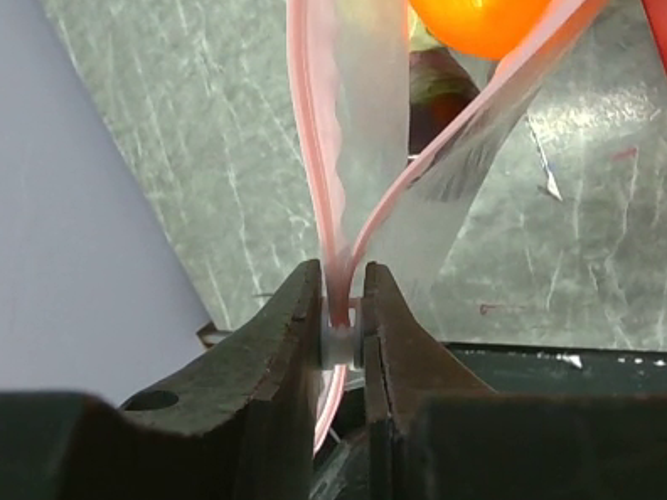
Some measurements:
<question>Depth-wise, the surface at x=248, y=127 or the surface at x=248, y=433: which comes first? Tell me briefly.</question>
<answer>The surface at x=248, y=433, it seems.</answer>
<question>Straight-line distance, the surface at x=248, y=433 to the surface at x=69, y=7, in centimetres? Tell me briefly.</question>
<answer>My estimate is 69.3 centimeters.</answer>
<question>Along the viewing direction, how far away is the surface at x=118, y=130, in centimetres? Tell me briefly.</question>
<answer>It's 71.7 centimeters away.</answer>
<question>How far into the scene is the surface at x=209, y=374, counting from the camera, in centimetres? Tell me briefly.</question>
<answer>It's 8.7 centimeters away.</answer>
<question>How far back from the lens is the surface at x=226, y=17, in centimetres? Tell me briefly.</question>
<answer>About 50.5 centimeters.</answer>
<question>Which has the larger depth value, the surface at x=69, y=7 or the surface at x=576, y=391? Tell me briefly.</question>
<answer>The more distant is the surface at x=69, y=7.</answer>
